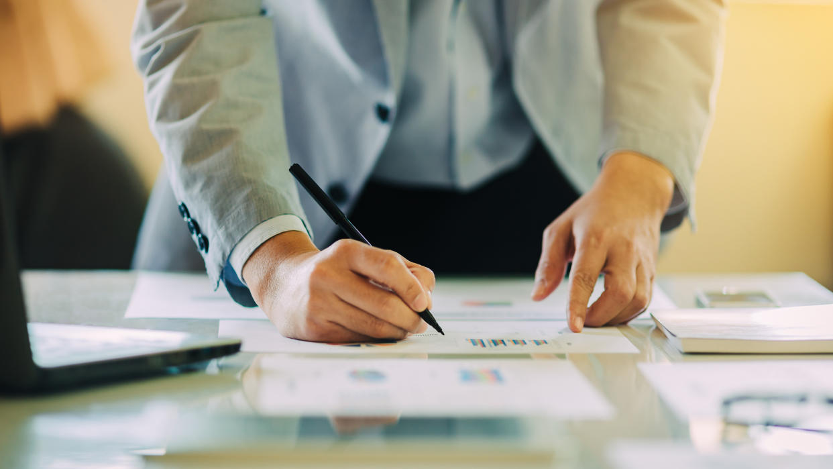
Prompt: how far away is the black pen from the camera in this shot
I need it in cm.
Response: 65.2 cm

Prompt: Could you estimate how far pixel (510, 196) is from the camera (cm)?
Response: 99.1 cm

Prompt: How far from the black pen seen at (344, 223) is the shirt cuff seen at (261, 238) (cm)?
Response: 6.4 cm

Prompt: What is the distance between the camera and the shirt cuff seen at (261, 238) (cm)?
Response: 67.5 cm

Prompt: So how far away from us is the smartphone in this picture (cm)?
Response: 77.0 cm

Prompt: Report the depth value at pixel (7, 278). I need it in cm.
Response: 47.6 cm

Prompt: Is distance camera to pixel (658, 11) smaller than 200 cm?
Response: yes

Prompt: Can you tell how far pixel (514, 203) is from the camera (cm)?
Response: 99.1 cm

